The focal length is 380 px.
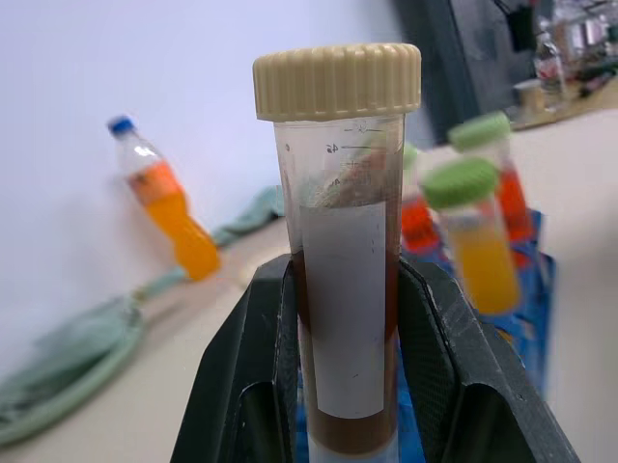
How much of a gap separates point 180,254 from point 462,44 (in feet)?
3.149

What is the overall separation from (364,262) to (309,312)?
0.018 metres

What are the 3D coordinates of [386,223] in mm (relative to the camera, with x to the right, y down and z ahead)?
(16, -2, 76)

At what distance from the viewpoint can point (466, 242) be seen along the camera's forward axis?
17.7 centimetres

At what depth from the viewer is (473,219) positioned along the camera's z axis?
16.9cm

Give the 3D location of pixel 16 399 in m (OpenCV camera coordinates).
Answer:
(-0.278, 0.161, 0.359)

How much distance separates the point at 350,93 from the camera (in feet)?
0.205

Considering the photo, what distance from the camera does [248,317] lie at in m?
0.071

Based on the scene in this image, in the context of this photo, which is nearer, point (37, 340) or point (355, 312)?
point (355, 312)

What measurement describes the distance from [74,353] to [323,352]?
1.280ft

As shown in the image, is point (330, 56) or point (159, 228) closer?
point (330, 56)

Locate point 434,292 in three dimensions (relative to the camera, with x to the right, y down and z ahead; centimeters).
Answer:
(2.5, 1.2, 7.5)

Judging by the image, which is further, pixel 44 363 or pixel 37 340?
pixel 37 340

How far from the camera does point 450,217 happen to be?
0.174m

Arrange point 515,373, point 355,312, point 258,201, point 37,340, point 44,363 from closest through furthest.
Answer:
point 515,373 → point 355,312 → point 44,363 → point 37,340 → point 258,201

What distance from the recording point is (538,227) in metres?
0.247

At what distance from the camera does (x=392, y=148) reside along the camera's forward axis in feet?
0.237

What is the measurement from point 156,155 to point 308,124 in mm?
509

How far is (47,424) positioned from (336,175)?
412mm

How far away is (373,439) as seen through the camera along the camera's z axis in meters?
0.095

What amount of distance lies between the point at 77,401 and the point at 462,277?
14.10 inches

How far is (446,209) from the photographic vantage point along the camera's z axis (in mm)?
172

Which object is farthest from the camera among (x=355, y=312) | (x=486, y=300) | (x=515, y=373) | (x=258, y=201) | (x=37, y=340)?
(x=258, y=201)
